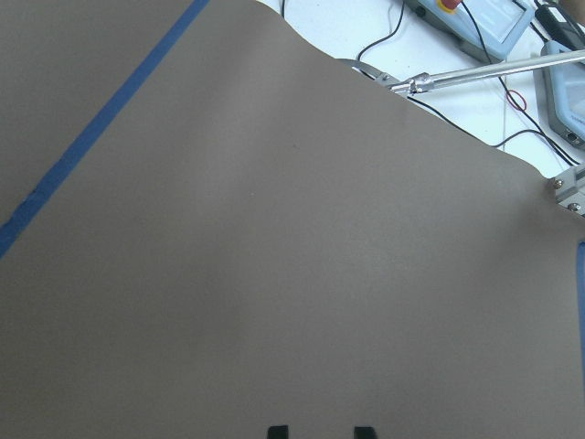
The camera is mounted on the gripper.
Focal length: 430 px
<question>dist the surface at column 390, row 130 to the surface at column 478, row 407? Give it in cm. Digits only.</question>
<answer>22.4</answer>
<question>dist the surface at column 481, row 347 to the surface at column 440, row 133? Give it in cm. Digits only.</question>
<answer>19.4</answer>
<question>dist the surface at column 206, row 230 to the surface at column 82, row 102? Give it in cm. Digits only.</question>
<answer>11.5</answer>
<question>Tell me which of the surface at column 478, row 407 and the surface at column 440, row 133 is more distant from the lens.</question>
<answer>surface at column 440, row 133</answer>
